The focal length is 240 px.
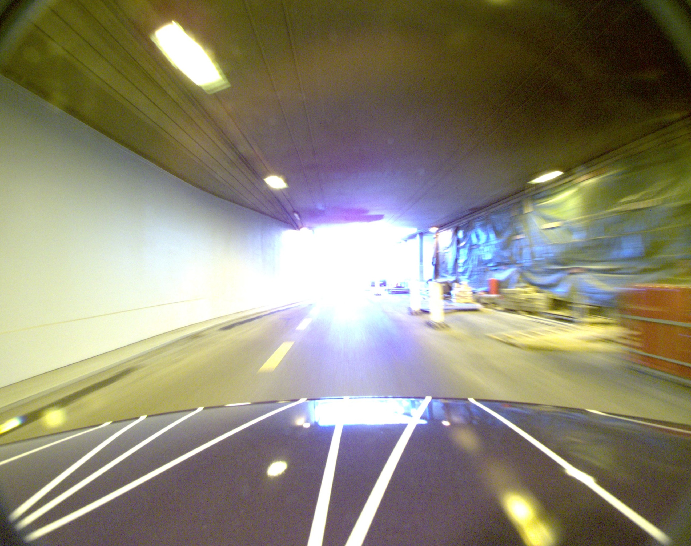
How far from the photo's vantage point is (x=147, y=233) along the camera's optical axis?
5885 mm

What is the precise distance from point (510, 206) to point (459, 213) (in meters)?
2.33

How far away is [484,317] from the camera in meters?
8.54

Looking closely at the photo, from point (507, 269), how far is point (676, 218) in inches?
202

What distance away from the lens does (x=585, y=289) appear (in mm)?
6874

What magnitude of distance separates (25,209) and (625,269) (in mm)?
11964

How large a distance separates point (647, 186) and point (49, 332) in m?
12.2

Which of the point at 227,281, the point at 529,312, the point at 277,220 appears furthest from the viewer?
the point at 277,220

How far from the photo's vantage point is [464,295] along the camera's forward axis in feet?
35.3

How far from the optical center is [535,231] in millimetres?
8708

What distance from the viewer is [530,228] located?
8.88 meters

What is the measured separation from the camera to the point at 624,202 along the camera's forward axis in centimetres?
605

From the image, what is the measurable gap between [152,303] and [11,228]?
2926 millimetres

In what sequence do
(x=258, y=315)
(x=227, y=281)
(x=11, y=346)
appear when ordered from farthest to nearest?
(x=258, y=315)
(x=227, y=281)
(x=11, y=346)

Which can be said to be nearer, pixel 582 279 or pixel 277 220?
pixel 582 279

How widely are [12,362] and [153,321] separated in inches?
102

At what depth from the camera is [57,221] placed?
4031mm

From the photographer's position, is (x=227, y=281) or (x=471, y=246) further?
(x=471, y=246)

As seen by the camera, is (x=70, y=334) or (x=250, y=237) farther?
(x=250, y=237)

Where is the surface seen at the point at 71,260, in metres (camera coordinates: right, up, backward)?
(-4.83, 0.27, -4.26)

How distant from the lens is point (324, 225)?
1383 centimetres

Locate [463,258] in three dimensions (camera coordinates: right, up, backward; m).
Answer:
(6.48, 0.96, -13.54)

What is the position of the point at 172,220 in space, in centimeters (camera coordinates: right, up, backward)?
(-485, 152, -675)
